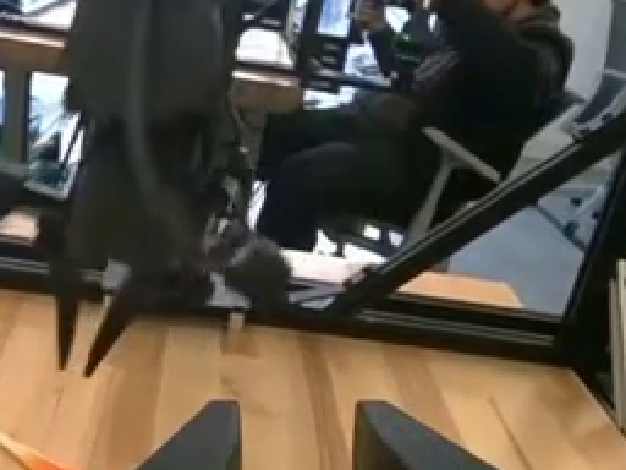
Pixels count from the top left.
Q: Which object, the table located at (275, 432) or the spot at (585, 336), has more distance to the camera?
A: The spot at (585, 336), it's more distant.
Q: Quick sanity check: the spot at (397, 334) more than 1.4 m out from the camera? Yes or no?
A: No.
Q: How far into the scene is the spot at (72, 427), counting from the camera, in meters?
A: Roughly 0.498 m from the viewpoint.
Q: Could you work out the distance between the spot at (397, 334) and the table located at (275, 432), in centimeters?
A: roughly 20.4 cm
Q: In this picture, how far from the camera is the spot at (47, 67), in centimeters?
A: Estimated at 176.7 cm.
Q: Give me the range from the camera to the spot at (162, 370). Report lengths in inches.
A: 23.2 in.
